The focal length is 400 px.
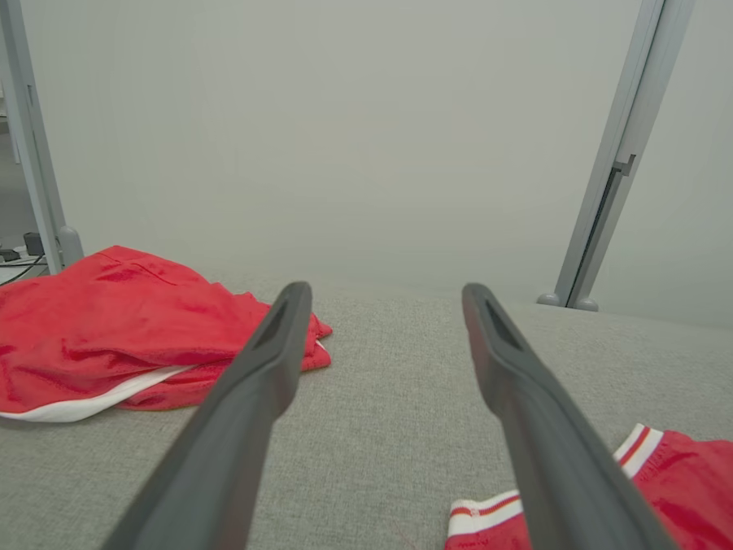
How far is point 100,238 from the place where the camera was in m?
0.826

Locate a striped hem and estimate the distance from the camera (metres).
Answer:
[485,508], 0.201 metres

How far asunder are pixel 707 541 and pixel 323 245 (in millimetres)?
645

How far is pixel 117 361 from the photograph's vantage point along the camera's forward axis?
10.23 inches

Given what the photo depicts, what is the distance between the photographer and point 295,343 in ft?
0.290

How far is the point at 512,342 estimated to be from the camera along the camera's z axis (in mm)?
82

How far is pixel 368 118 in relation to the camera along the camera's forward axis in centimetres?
63.1

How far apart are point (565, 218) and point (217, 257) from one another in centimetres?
64.2

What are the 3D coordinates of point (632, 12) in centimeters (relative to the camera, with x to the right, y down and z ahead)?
(36.8, -36.6, 50.4)

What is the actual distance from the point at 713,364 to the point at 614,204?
36.1 centimetres

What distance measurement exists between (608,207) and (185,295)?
63.6cm

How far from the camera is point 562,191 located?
624mm

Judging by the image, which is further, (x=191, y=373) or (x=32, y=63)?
(x=32, y=63)

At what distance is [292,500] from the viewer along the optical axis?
211mm

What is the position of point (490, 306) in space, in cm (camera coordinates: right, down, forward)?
(2.9, 0.8, 9.3)

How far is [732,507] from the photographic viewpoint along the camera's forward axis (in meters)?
0.186

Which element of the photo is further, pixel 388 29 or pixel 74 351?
pixel 388 29
